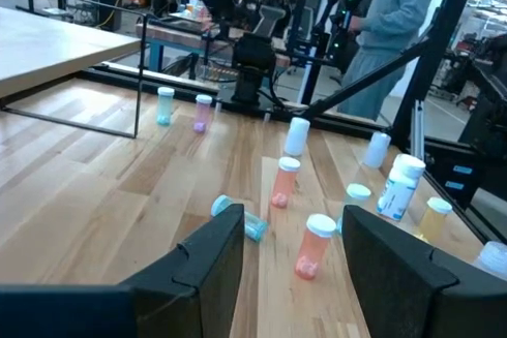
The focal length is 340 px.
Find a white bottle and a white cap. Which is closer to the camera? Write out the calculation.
White bottle: at (408, 170), depth ≈ 44.6 cm
White cap: at (321, 223), depth ≈ 30.8 cm
Comparison: 30.8 < 44.6
Closer to the camera: white cap
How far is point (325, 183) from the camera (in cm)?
52.6
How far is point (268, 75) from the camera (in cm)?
72.5
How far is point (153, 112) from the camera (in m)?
0.629
